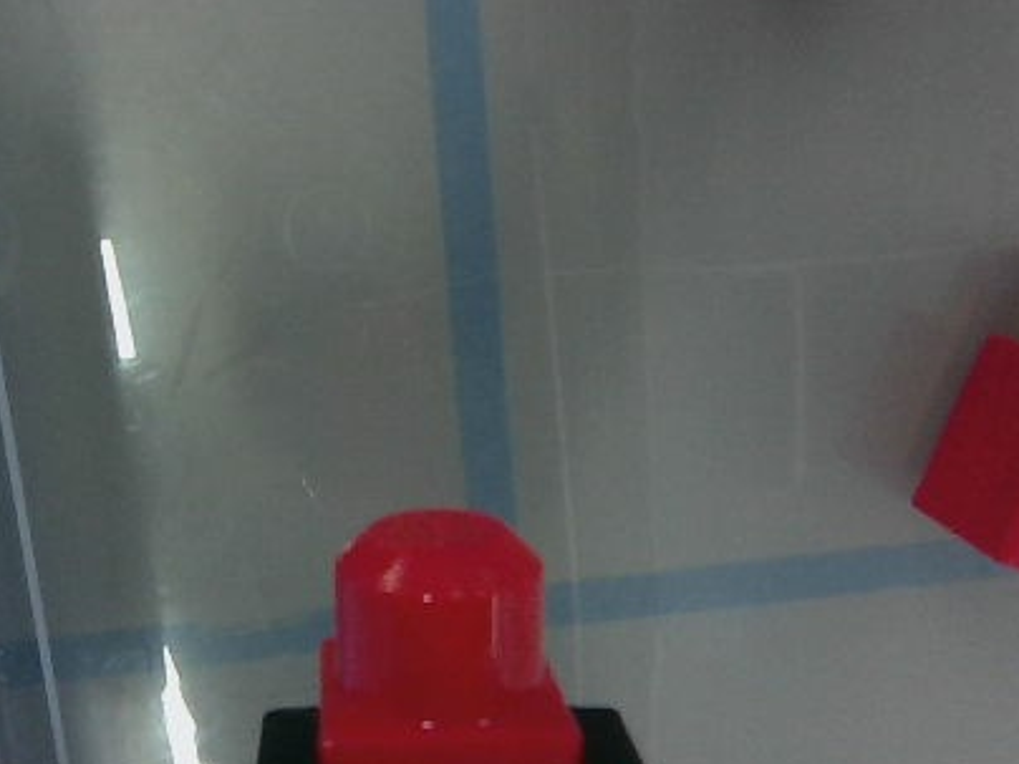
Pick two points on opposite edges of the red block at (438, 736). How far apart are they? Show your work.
Real size ≈ 3.0 cm
Opposite edges: (321, 736), (578, 736)
Size in the image = 578 - 321 = 257 px
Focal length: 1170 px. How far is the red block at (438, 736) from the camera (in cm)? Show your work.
Depth = focal length · real size / size in the image = 1170 · 3.0 / 257 = 13.7 cm
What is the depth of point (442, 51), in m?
0.215
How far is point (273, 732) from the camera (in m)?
0.150
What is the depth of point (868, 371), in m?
0.233
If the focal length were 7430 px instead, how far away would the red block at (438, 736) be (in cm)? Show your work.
Depth = focal length · real size / size in the image = 7430 · 3.0 / 257 = 86.7 cm
